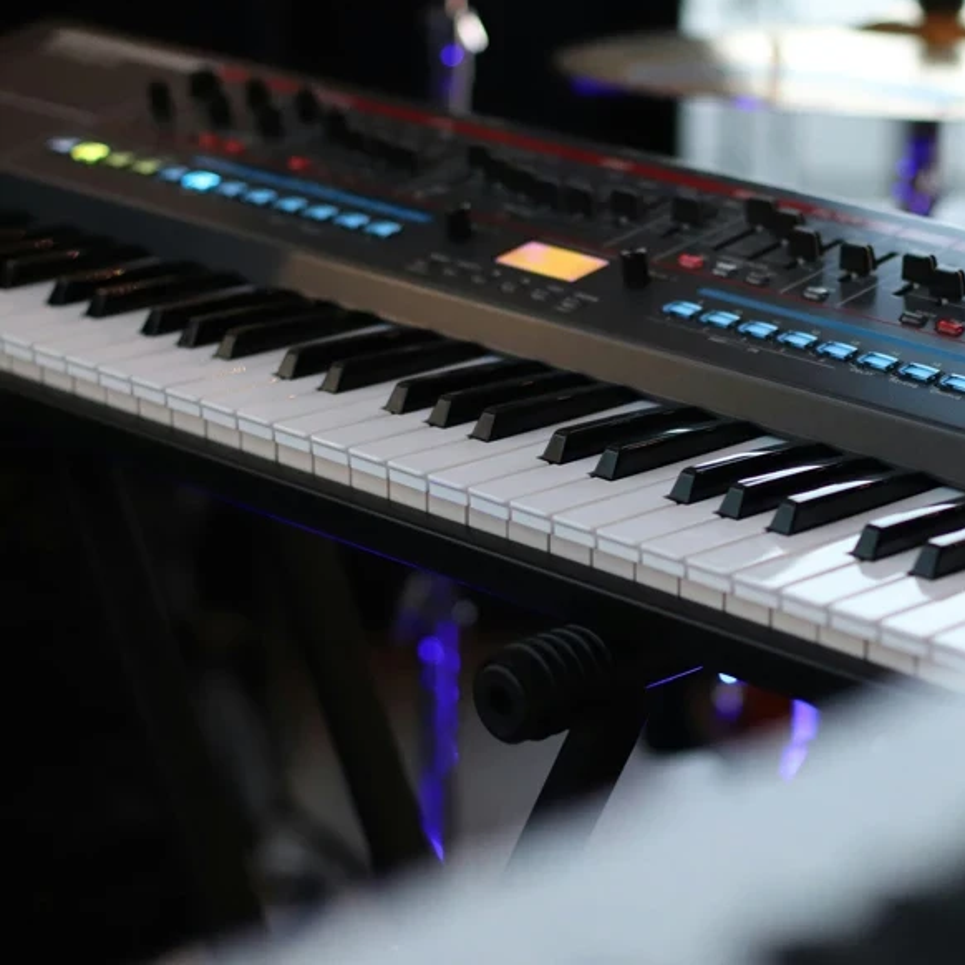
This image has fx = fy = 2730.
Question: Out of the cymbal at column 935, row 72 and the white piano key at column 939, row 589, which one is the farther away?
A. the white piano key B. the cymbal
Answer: B. the cymbal

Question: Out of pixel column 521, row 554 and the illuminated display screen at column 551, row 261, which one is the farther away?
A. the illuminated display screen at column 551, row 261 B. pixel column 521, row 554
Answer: A. the illuminated display screen at column 551, row 261

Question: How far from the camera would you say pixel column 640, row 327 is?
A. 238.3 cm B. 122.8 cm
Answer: B. 122.8 cm

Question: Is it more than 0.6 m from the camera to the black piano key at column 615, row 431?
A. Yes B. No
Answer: A. Yes

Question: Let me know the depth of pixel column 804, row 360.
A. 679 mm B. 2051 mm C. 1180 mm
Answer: C. 1180 mm

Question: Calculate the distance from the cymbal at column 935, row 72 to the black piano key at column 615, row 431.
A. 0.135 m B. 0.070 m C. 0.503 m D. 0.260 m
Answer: C. 0.503 m

